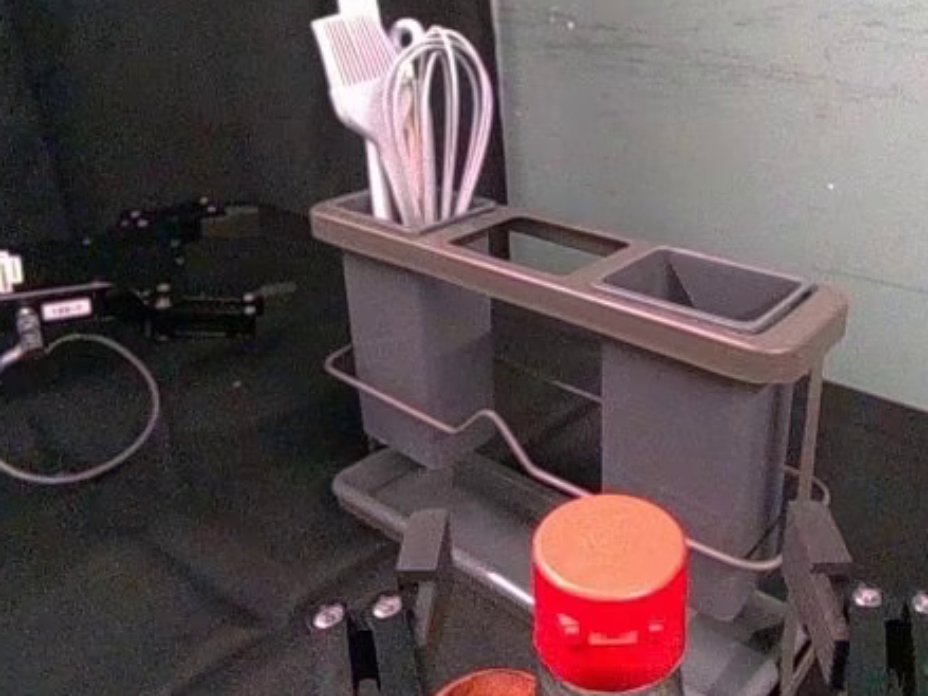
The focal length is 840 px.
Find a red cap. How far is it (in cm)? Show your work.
Position in the image: (609, 589)
Endpoints: (531, 593), (688, 593)
Span in pixels = 688 - 531 = 157 px
Physical span ≈ 2.8 cm
Depth = focal length · physical span / span in pixels = 840 · 2.8 / 157 = 15.0 cm
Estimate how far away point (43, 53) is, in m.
0.799
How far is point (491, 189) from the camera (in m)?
1.040
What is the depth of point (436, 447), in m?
0.384
